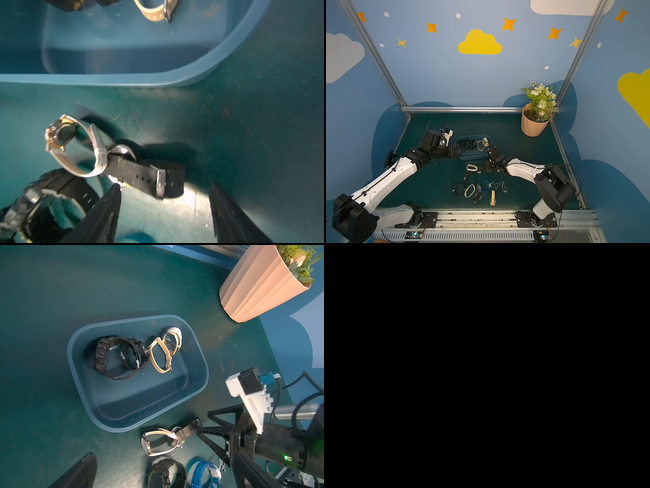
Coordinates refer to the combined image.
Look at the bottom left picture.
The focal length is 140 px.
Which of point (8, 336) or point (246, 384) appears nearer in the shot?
point (246, 384)

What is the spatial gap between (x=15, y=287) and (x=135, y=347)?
8.43 inches

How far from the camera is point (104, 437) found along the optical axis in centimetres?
23.1

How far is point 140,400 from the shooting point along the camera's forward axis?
273mm

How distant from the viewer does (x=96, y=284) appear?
0.301 m

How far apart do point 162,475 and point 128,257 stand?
0.457 metres

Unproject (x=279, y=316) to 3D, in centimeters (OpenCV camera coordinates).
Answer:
(47.5, -18.5, 54.3)

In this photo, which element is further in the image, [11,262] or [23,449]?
[11,262]

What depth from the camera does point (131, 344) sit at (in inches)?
10.20

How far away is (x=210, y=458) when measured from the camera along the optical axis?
30.8 cm

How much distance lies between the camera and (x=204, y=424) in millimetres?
325

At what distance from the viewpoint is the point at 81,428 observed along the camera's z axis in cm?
22.1

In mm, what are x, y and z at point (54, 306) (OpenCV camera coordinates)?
(-194, -101, 255)

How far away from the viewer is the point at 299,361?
0.510 m

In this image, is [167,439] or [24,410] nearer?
[24,410]

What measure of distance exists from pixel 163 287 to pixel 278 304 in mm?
345

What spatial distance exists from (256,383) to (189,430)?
0.168 metres
